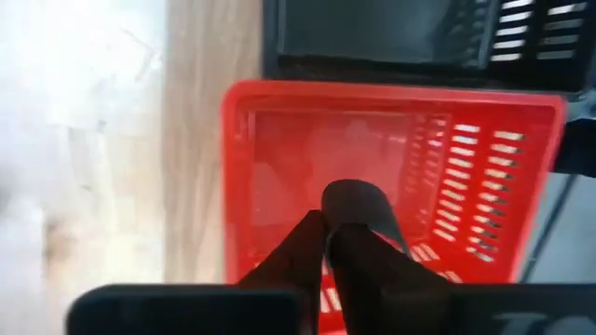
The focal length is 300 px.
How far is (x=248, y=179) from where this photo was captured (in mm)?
160

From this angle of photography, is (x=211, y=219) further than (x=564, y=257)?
No

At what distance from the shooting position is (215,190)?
16.4cm

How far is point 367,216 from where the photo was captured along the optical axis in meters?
0.098

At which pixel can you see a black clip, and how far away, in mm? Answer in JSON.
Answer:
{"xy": [358, 209], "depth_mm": 100}

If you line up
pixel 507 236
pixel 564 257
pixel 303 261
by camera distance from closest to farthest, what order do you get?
pixel 303 261, pixel 507 236, pixel 564 257

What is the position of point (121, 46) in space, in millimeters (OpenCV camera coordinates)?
(-79, -55, 133)

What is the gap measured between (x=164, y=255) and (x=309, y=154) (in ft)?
0.323

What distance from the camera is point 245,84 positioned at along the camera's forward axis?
0.314ft

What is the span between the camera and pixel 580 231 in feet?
4.924

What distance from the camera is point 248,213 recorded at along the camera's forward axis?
166 mm

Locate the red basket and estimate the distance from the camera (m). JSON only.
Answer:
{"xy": [391, 121], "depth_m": 0.178}

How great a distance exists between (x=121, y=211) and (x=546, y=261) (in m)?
1.952

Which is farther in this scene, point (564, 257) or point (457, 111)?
point (564, 257)

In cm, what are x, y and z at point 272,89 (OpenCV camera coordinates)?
(-0.9, -2.6, 9.9)

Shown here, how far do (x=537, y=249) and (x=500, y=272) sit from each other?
171.4cm

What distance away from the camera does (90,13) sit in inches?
4.98

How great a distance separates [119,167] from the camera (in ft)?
0.483

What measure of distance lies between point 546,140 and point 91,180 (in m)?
0.217
